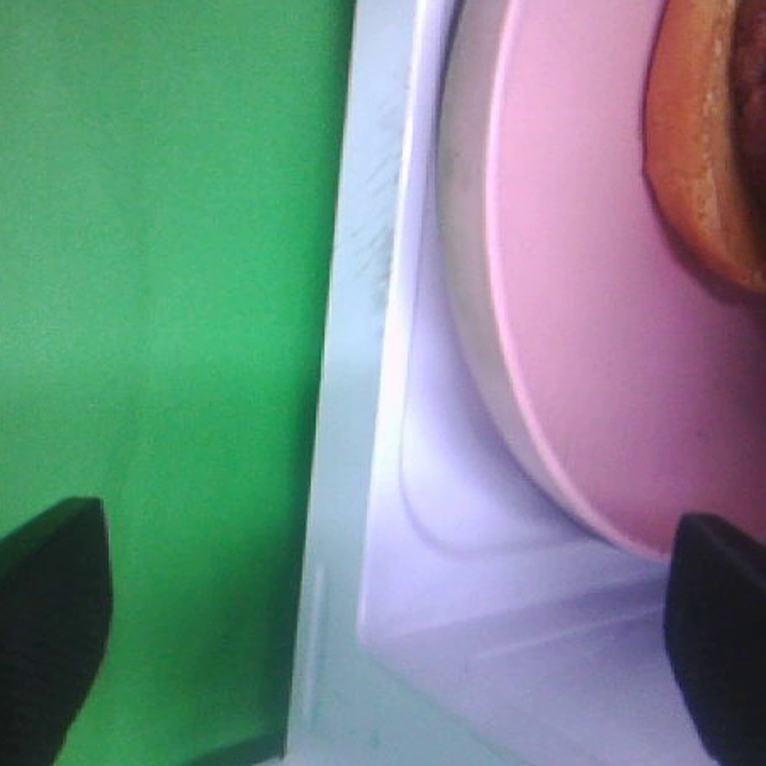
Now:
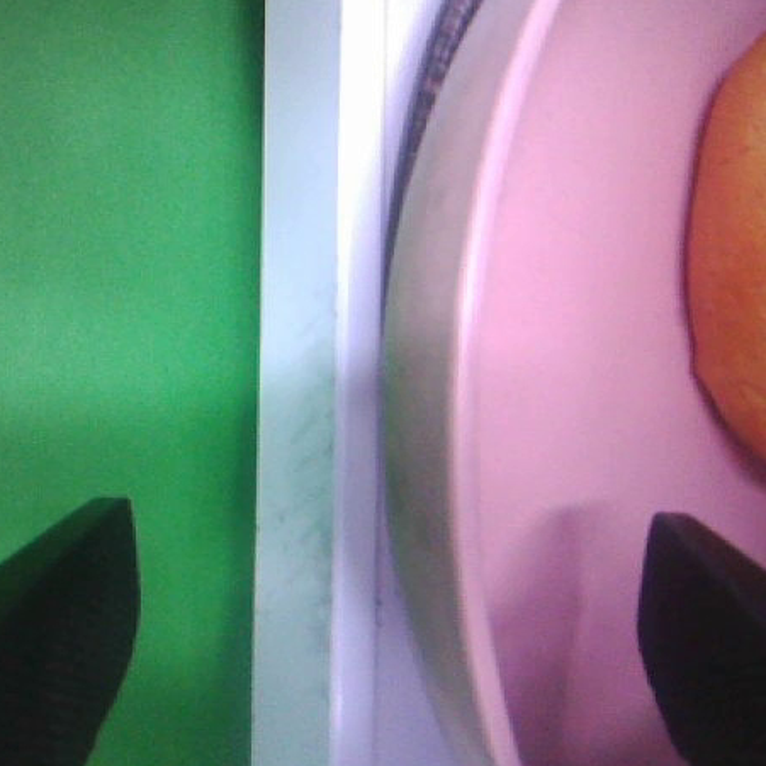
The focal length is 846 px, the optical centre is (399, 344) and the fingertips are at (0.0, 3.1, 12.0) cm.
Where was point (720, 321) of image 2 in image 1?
[664, 128]
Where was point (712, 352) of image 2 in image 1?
[656, 151]
